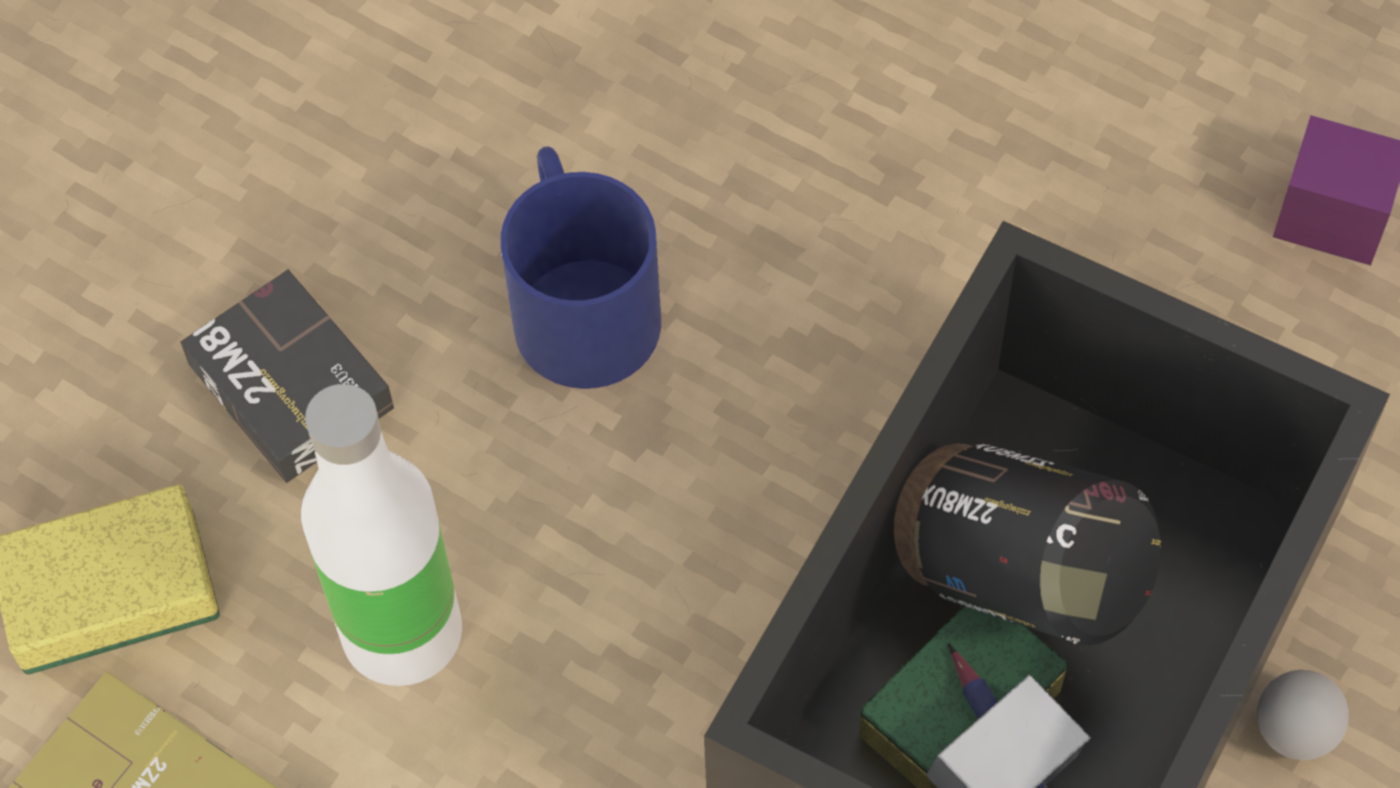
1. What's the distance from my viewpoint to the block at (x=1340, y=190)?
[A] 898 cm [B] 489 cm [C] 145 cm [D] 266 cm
C
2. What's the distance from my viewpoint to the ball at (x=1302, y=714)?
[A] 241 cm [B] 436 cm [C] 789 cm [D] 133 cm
D
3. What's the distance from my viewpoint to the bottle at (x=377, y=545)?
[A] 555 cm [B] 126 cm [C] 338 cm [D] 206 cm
B
